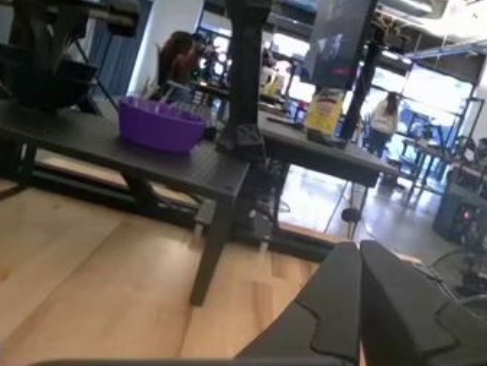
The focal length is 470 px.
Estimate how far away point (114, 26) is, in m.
0.563
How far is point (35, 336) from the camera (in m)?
0.397
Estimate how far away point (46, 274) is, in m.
0.494
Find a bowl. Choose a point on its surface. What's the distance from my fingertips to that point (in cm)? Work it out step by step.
Where the fingertips would meet: at (360, 262), depth ≈ 10.9 cm
Bowl: at (164, 128), depth ≈ 57.8 cm
Forward = object depth - fingertip depth = 57.8 - 10.9 = 46.9 cm
Right of the fingertips ≈ -19.5 cm
Down from the fingertips ≈ -8.4 cm
Straight-line distance = √(forward² + right² + down²) = √(46.9² + (-19.5)² + (-8.4)²) = 51.5 cm
